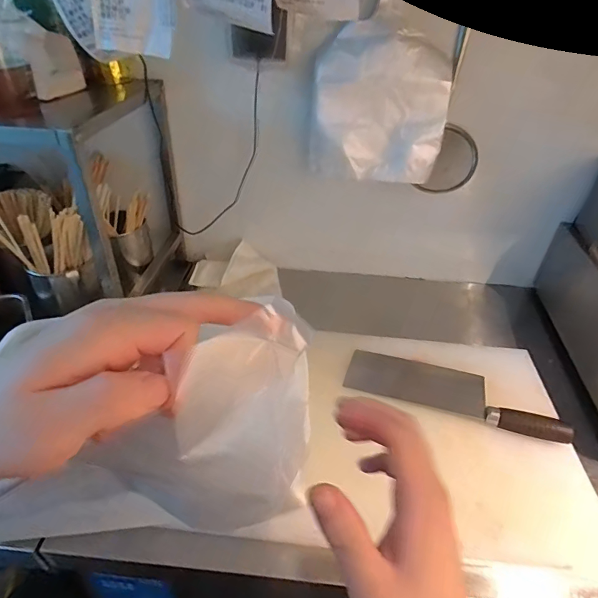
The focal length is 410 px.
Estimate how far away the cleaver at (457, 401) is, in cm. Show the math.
Opposite edges: (346, 368), (571, 428)
Physical size ≈ 34.6 cm
Apparent size = √((571 - 346)² + (428 - 368)²) = 233 px
Depth = focal length · physical size / apparent size = 410 · 34.6 / 233 = 60.9 cm
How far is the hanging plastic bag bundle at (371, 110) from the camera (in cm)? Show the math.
Opposite edges: (377, 16), (377, 180)
Physical size ≈ 26.0 cm
Apparent size = 180 - 16 = 164 px
Depth = focal length · physical size / apparent size = 410 · 26.0 / 164 = 65.0 cm
